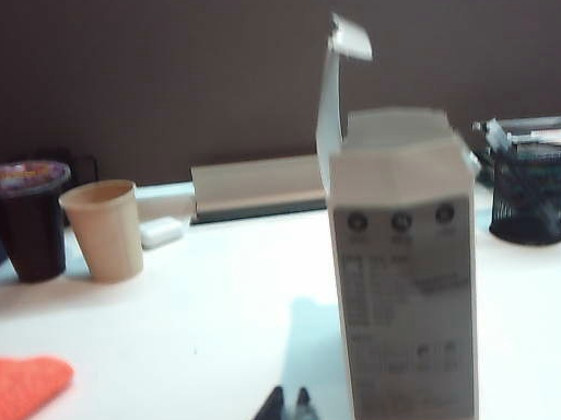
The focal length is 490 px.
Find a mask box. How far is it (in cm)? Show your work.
Location: (411, 270)
Endpoints: (331, 232), (472, 213)
Size in pixels = √((472 − 331)² + (232 − 213)²) = 142 px
True size ≈ 7.4 cm
Distance from the camera = focal length × true size ÷ size in pixels = 490 × 7.4 ÷ 142 = 25.5 cm
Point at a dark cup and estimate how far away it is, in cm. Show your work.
Location: (28, 217)
Endpoints: (24, 161), (24, 282)
Size in pixels = 282 − 161 = 121 px
True size ≈ 13.0 cm
Distance from the camera = focal length × true size ÷ size in pixels = 490 × 13.0 ÷ 121 = 52.6 cm
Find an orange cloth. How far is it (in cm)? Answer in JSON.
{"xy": [18, 385], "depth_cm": 35.0}
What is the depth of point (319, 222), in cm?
64.0
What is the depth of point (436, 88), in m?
0.764
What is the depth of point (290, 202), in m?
0.717
